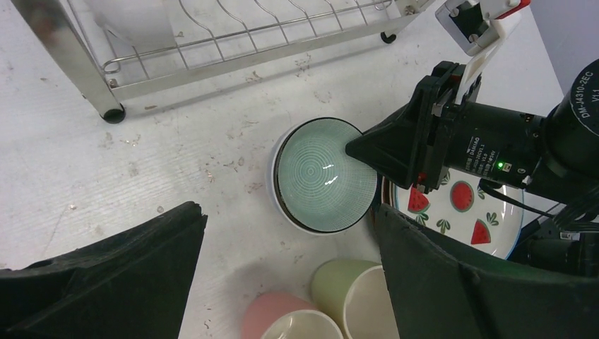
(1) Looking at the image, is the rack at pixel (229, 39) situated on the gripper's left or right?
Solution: Left
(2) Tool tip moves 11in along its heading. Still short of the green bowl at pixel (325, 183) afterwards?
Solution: Nope
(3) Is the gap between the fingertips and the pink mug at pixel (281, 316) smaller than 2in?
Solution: Nope
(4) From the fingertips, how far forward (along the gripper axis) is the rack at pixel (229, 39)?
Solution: 10.8in
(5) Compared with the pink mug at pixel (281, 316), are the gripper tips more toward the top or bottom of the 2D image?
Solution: Top
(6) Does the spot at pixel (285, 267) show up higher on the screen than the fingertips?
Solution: Nope
